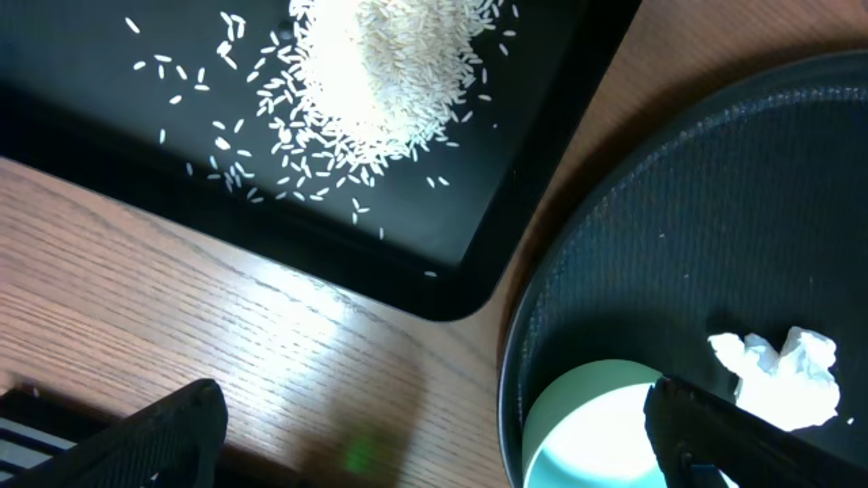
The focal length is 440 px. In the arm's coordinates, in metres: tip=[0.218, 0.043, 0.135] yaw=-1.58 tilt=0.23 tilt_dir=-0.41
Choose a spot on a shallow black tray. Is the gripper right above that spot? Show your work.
Shallow black tray: pixel (88, 110)
Going straight down, the gripper lands at: (411, 240)
Error right in the picture ≈ -0.153 m
Error up in the picture ≈ 0.065 m
Picture right, in the arm's axes = (cos(yaw), sin(yaw)) = (cos(-1.58), sin(-1.58)) = (-0.009, -1.000)
Picture up, in the arm's axes = (-sin(yaw), cos(yaw)) = (1.000, -0.009)
Move = error right × picture right + error up × picture up = -0.153 × (-0.009, -1.000) + 0.065 × (1.000, -0.009) = (0.066, 0.152) m
Goal = tip + move = (0.218, 0.043) + (0.066, 0.152) = (0.284, 0.195) m
Length of the move = √(0.066² + 0.152²) = 0.166 m
Lined up (within 0.02 m)? 0.166 ≥ 0.02, so no
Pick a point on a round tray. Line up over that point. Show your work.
Round tray: pixel (709, 246)
Going straight down, the gripper lands at: (411, 240)
Error right in the picture ≈ 0.169 m
Error up in the picture ≈ -0.004 m
Picture right, in the arm's axes = (cos(yaw), sin(yaw)) = (cos(-1.58), sin(-1.58)) = (-0.009, -1.000)
Picture up, in the arm's axes = (-sin(yaw), cos(yaw)) = (1.000, -0.009)
Move = error right × picture right + error up × picture up = 0.169 × (-0.009, -1.000) + (-0.004) × (1.000, -0.009) = (-0.006, -0.169) m
Goal = tip + move = (0.218, 0.043) + (-0.006, -0.169) = (0.212, -0.126) m
Length of the move = √((-0.006)² + (-0.169)²) = 0.169 m
Already lined up (within 0.02 m)? 0.169 ≥ 0.02, so no
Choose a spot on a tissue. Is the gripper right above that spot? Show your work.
Tissue: pixel (788, 392)
Going straight down, the gripper lands at: (411, 240)
Error right in the picture ≈ 0.216 m
Error up in the picture ≈ -0.086 m
Picture right, in the arm's axes = (cos(yaw), sin(yaw)) = (cos(-1.58), sin(-1.58)) = (-0.009, -1.000)
Picture up, in the arm's axes = (-sin(yaw), cos(yaw)) = (1.000, -0.009)
Move = error right × picture right + error up × picture up = 0.216 × (-0.009, -1.000) + (-0.086) × (1.000, -0.009) = (-0.088, -0.215) m
Goal = tip + move = (0.218, 0.043) + (-0.088, -0.215) = (0.130, -0.172) m
Length of the move = √((-0.088)² + (-0.215)²) = 0.232 m
Lined up (within 0.02 m)? 0.232 ≥ 0.02, so no
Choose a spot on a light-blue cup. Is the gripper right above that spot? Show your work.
Light-blue cup: pixel (586, 446)
Going straight down, the gripper lands at: (411, 240)
Error right in the picture ≈ 0.108 m
Error up in the picture ≈ -0.132 m
Picture right, in the arm's axes = (cos(yaw), sin(yaw)) = (cos(-1.58), sin(-1.58)) = (-0.009, -1.000)
Picture up, in the arm's axes = (-sin(yaw), cos(yaw)) = (1.000, -0.009)
Move = error right × picture right + error up × picture up = 0.108 × (-0.009, -1.000) + (-0.132) × (1.000, -0.009) = (-0.133, -0.107) m
Goal = tip + move = (0.218, 0.043) + (-0.133, -0.107) = (0.085, -0.064) m
Length of the move = √((-0.133)² + (-0.107)²) = 0.171 m
Lined up (within 0.02 m)? 0.171 ≥ 0.02, so no
